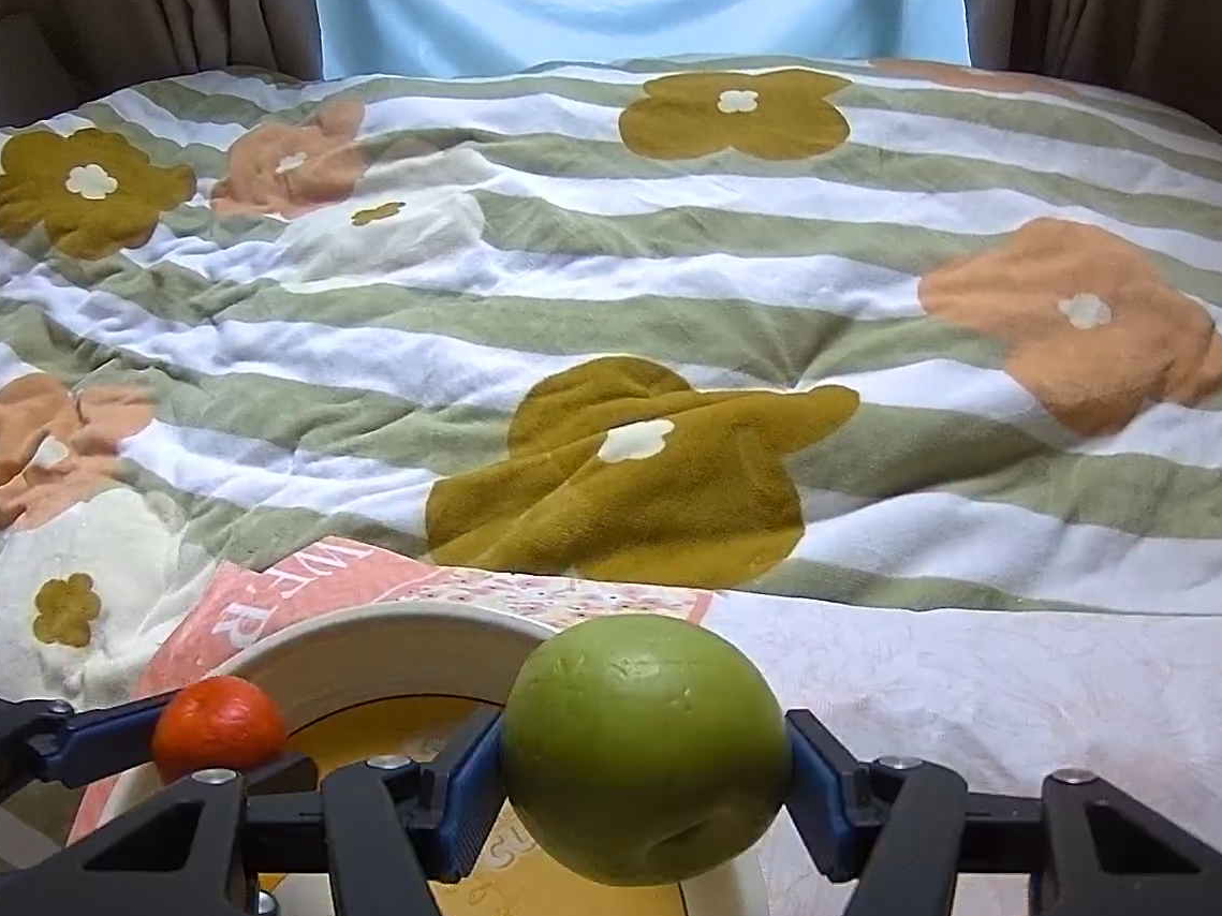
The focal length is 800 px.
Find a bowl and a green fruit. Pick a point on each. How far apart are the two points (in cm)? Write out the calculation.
Bowl: at (362, 682), depth ≈ 24.4 cm
Green fruit: at (642, 736), depth ≈ 11.1 cm
Gap in the image plane ≈ 9.1 cm
Depth gap = 24.4 - 11.1 = 13.3 cm
Distance = sqrt(gap in the image plane^2 + depth gap^2) = sqrt(9.1^2 + 13.3^2) = 16.1 cm
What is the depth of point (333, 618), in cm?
23.7
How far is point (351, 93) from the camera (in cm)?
98.9
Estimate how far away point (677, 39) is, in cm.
119.5
